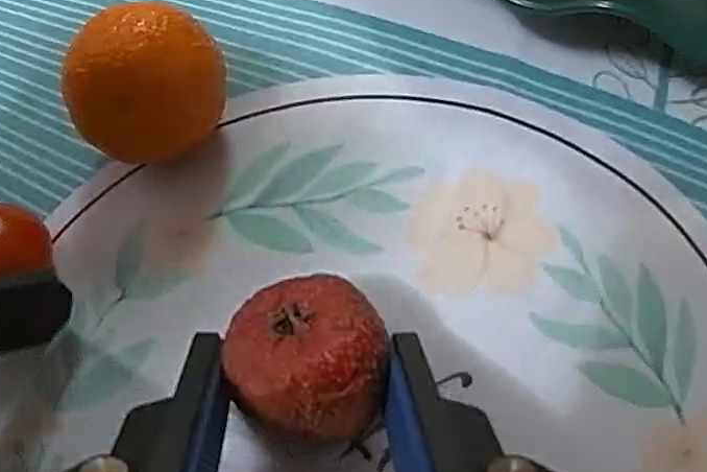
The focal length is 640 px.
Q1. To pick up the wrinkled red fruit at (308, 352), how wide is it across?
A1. My estimate is 1.2in.

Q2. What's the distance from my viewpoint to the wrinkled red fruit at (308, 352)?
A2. 4.1in.

